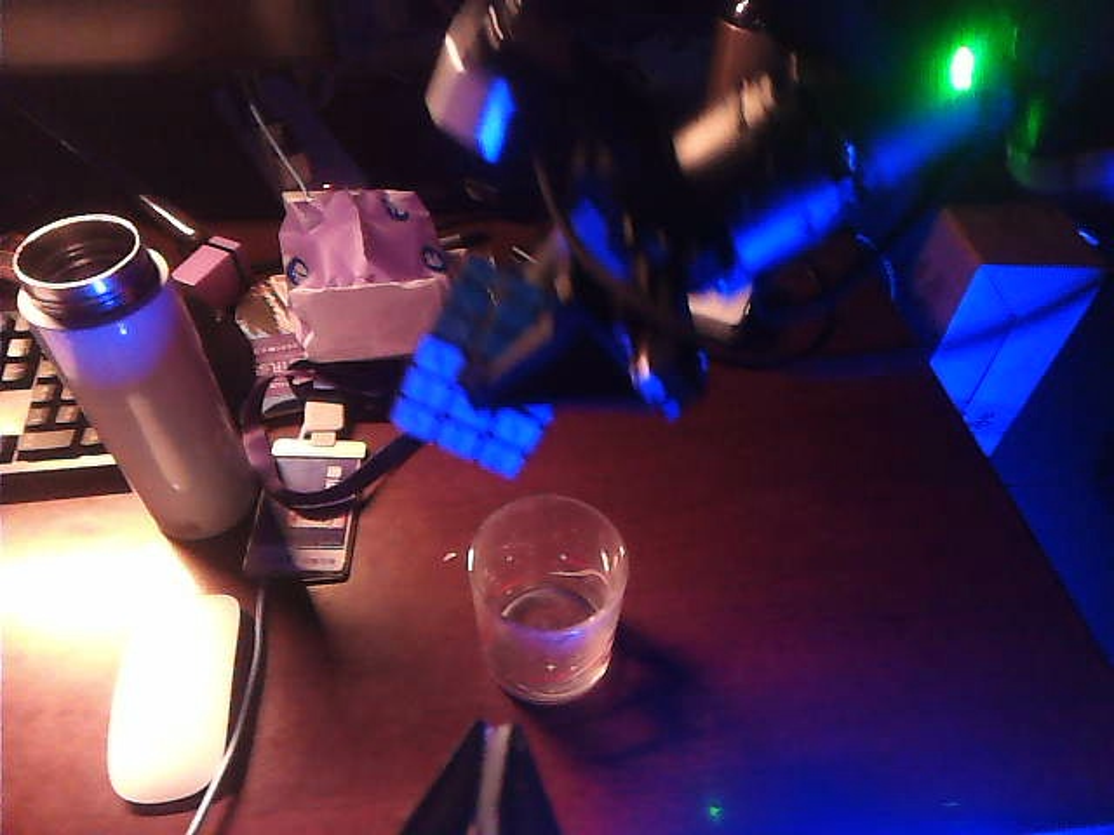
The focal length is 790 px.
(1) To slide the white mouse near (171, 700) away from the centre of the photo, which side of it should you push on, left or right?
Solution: right
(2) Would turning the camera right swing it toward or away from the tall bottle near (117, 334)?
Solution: away from
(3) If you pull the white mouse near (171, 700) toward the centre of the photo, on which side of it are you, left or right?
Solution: right
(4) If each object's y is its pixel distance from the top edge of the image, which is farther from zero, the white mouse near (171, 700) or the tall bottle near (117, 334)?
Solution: the white mouse
